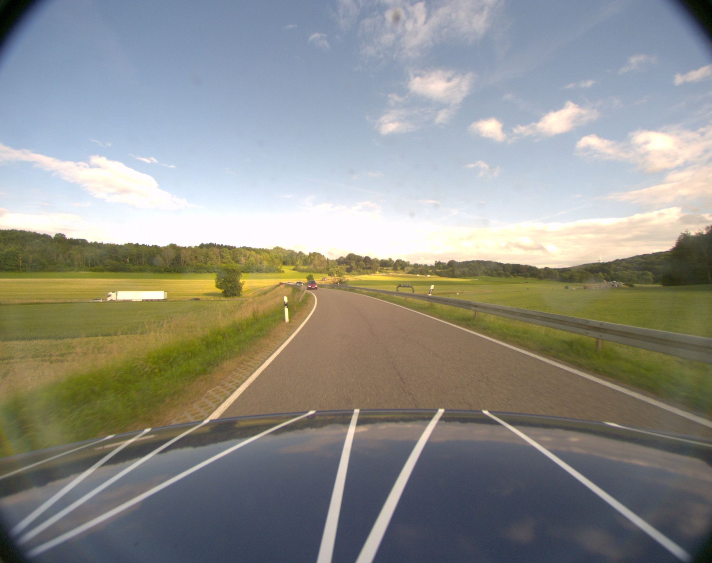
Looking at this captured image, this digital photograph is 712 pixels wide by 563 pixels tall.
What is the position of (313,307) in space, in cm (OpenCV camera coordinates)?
(-307, 157, 1726)

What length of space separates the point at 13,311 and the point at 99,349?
5932 centimetres

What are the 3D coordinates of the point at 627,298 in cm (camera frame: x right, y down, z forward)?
(6993, 381, 6481)

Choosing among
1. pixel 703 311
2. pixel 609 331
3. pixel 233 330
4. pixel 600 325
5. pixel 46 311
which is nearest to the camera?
pixel 233 330

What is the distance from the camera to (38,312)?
51.9 metres

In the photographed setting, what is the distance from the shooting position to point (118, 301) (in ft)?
259

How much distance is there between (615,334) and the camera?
28.0 meters

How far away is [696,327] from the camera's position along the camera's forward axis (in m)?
30.4

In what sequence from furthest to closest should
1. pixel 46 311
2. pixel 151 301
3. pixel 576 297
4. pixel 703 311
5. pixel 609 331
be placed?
pixel 151 301 > pixel 576 297 > pixel 46 311 > pixel 703 311 > pixel 609 331

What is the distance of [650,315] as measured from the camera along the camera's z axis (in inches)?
1573

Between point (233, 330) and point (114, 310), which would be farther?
point (114, 310)

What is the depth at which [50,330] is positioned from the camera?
99.1ft

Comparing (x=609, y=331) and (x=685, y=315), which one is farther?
(x=685, y=315)

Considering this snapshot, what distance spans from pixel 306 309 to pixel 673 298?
10328cm

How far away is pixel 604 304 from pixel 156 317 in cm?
8921

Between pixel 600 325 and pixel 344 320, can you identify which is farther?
pixel 600 325

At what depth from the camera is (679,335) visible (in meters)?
26.9

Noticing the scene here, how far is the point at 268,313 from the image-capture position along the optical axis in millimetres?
16174

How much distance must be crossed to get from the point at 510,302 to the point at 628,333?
126 feet

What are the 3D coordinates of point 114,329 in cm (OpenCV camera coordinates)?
(-2988, 557, 3071)

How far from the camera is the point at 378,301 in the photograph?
19.3 m

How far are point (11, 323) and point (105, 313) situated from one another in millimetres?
15682

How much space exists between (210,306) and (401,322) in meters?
69.1
